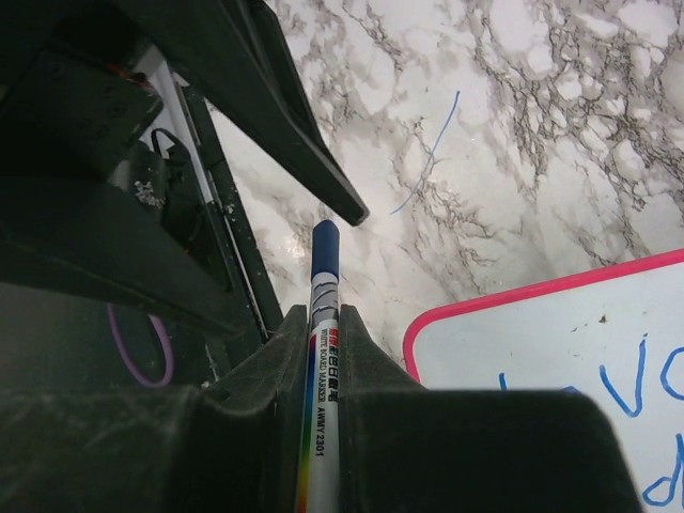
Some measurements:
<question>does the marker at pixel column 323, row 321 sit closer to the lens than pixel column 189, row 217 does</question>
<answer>yes</answer>
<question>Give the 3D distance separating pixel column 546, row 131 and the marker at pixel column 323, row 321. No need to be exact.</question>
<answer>38 cm</answer>
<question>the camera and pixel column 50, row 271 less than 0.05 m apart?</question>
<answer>no</answer>
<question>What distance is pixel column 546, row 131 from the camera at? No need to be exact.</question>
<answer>41 cm</answer>
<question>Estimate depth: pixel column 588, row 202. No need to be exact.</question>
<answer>39 cm</answer>
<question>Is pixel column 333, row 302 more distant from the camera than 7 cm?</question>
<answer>yes</answer>
